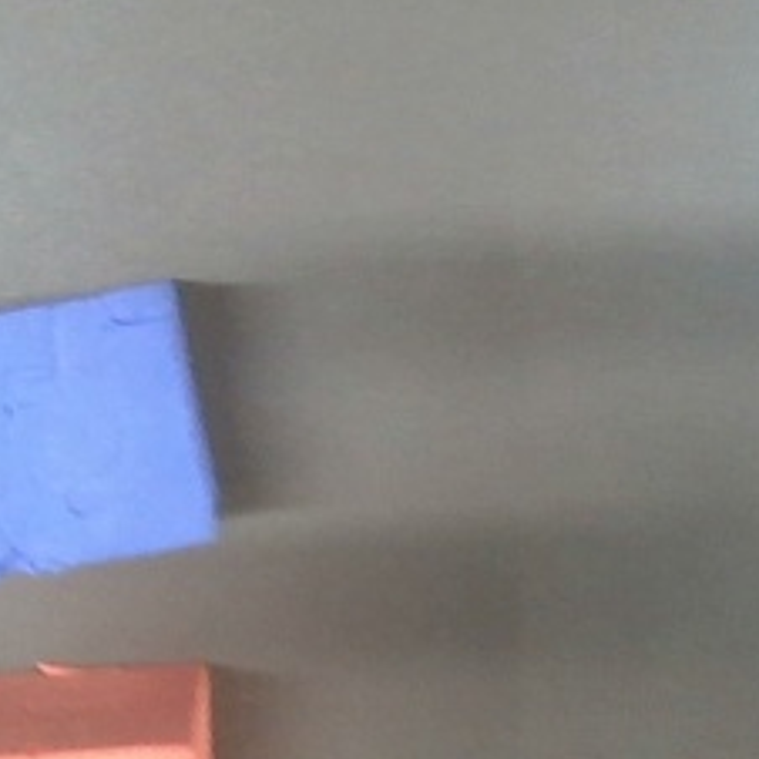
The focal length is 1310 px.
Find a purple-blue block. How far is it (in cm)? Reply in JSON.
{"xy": [52, 418], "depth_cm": 28.7}
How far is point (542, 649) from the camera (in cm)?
36.2
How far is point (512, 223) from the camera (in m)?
0.346
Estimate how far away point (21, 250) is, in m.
0.340
